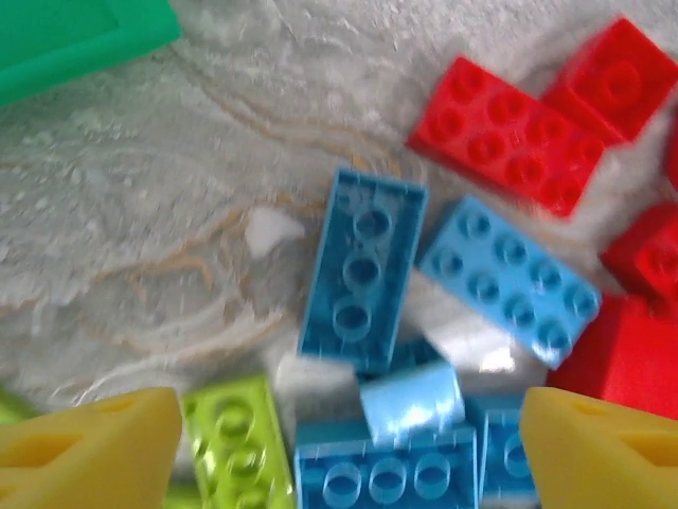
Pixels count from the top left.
(1) If a sideways scanning beam hits the square lime green plastic brick at (231, 418) after the red lego at (481, 127), is it travelling toward the right or left?
Solution: left
(2) True or false: from the camera, it is false that the small light blue lego at (504, 276) is left of the square lime green plastic brick at (231, 418)?
Solution: true
(3) Gust hitting the small light blue lego at (504, 276) on its centre-facing side: would it move left or right in the photo?
Solution: right
